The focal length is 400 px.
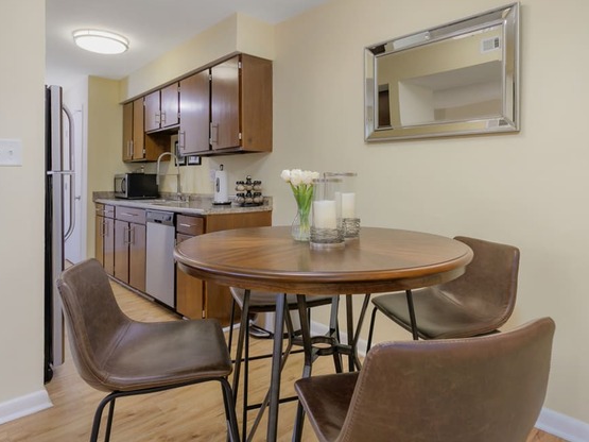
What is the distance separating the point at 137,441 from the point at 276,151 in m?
2.12

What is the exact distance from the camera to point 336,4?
2.64m

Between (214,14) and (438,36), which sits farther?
(214,14)

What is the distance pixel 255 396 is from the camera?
207cm

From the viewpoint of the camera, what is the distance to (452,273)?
1.10 metres

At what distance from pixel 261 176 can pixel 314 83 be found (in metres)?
0.88

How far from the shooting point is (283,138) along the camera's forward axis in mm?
3083

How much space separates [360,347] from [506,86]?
169 centimetres

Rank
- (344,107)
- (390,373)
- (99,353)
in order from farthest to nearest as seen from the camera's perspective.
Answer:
(344,107), (99,353), (390,373)

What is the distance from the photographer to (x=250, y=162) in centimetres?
342

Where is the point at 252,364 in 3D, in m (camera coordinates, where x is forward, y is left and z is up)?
(2.43, 0.25, -0.87)

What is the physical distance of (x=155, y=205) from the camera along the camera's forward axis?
339 centimetres

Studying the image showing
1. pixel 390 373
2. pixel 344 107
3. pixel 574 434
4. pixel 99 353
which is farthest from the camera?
pixel 344 107

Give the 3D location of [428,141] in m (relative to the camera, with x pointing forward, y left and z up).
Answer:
(2.19, -0.74, 0.43)

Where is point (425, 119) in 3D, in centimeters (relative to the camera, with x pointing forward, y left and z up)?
(217, -71, 55)

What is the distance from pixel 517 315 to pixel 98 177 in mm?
4574

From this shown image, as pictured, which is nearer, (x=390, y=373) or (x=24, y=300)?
(x=390, y=373)

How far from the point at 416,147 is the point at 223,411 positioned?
1705 mm

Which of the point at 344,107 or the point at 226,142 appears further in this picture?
the point at 226,142

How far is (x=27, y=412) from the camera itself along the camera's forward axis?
190cm

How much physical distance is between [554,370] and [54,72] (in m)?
5.46

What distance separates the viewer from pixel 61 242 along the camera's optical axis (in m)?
2.23

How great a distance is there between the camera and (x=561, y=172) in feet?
5.58
